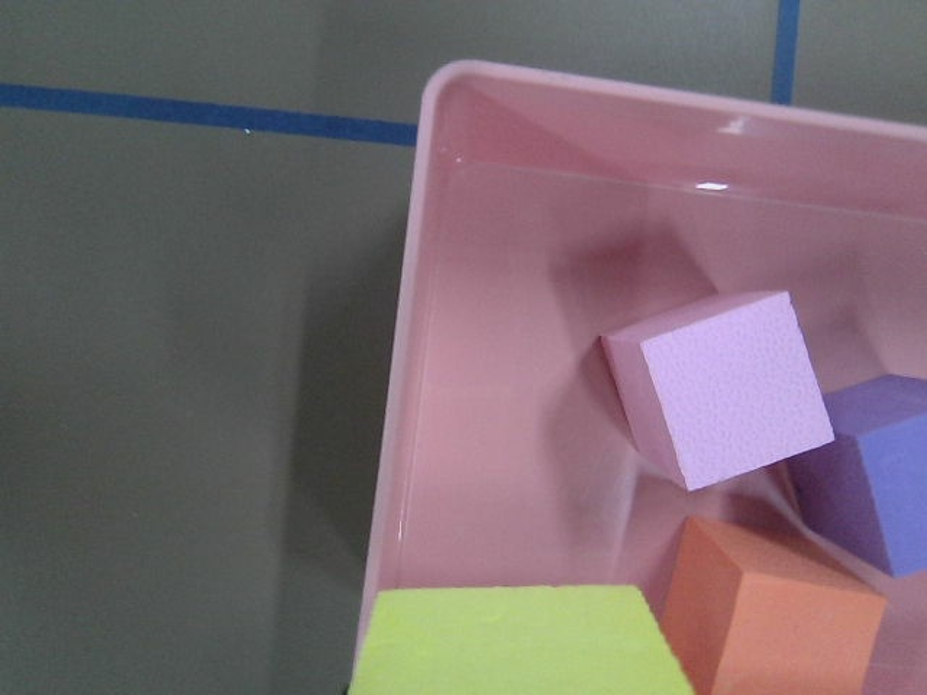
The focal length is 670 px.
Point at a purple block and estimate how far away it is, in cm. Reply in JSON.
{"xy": [861, 485], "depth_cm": 27.0}
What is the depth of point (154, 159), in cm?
30.2
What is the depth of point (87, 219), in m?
0.303
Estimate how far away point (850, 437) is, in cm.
26.7
